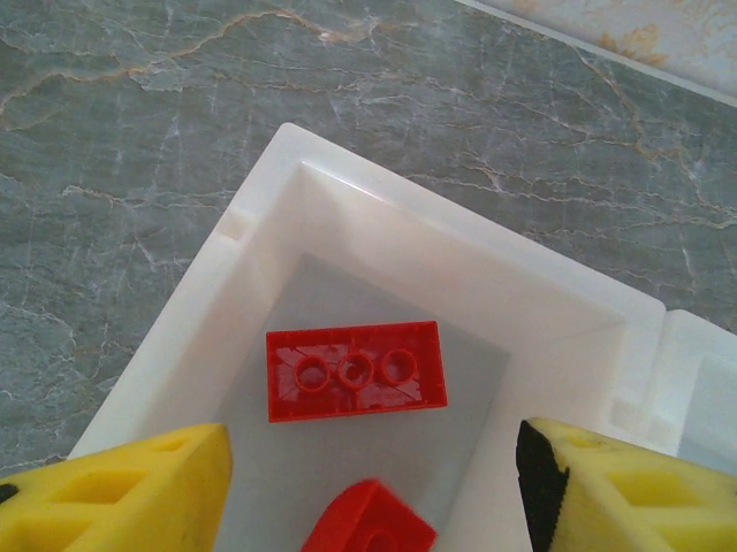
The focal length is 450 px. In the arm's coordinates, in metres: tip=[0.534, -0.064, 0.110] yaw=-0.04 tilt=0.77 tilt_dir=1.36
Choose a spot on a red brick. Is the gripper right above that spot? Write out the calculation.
Red brick: at (355, 370)
Going straight down, the gripper lands at: (334, 433)
Offset right in the picture ≈ 0.005 m
Offset up in the picture ≈ 0.022 m
Picture right, in the arm's axes = (cos(yaw), sin(yaw)) = (cos(-0.04), sin(-0.04)) = (0.999, -0.040)
Picture up, in the arm's axes = (-sin(yaw), cos(yaw)) = (0.040, 0.999)
Move = offset right · picture right + offset up · picture up = 0.005 · (0.999, -0.040) + 0.022 · (0.040, 0.999) = (0.006, 0.022) m
New position = tip + move = (0.534, -0.064) + (0.006, 0.022) = (0.540, -0.042) m
Length of the move = √(0.006² + 0.022²) = 0.023 m
Lined up (within 0.02 m)? 0.023 ≥ 0.02, so no
